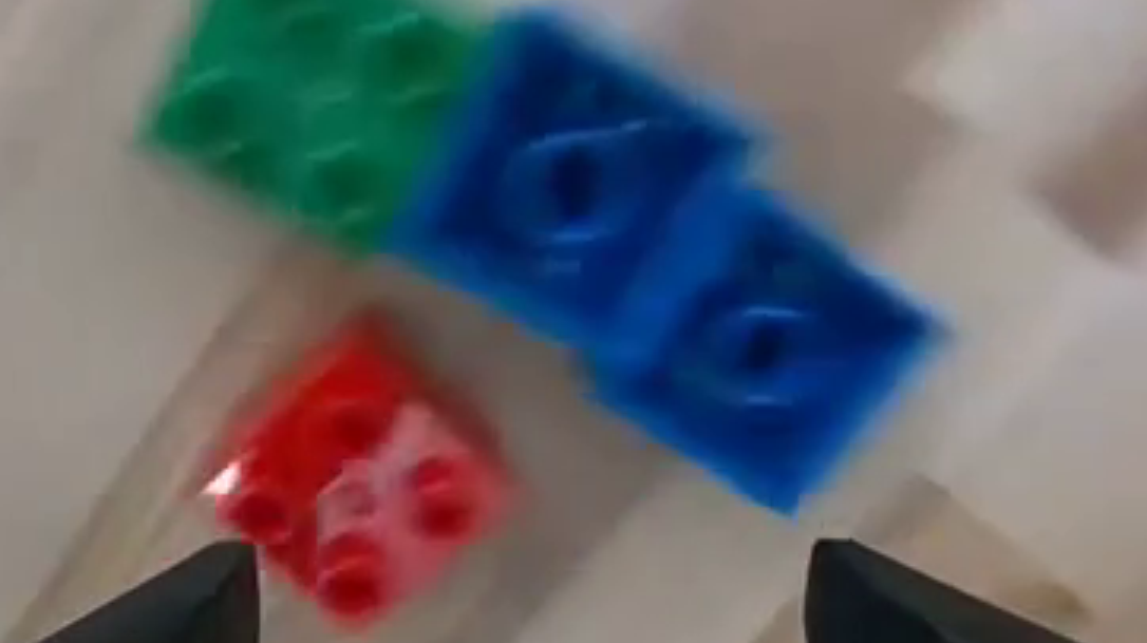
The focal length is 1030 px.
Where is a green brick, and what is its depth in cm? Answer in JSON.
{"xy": [312, 71], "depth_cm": 11.6}
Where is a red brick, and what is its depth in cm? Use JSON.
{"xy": [353, 483], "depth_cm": 13.5}
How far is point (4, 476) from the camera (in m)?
0.156
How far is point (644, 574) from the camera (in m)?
0.168
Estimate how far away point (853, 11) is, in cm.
13.8
